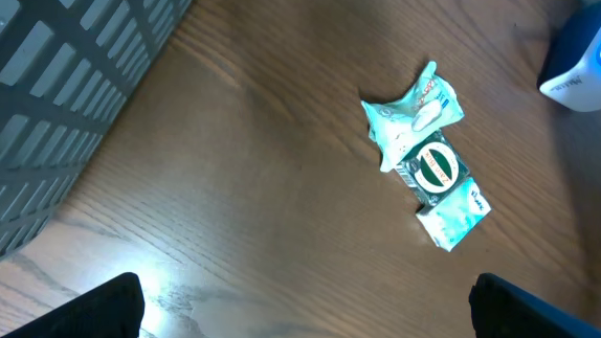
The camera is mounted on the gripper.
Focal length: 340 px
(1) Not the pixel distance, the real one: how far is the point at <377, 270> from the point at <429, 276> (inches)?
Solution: around 2.7 in
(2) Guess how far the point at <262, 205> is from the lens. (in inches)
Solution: around 14.0 in
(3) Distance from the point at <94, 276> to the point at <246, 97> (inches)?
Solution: around 8.9 in
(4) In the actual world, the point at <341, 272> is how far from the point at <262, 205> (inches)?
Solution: around 4.6 in
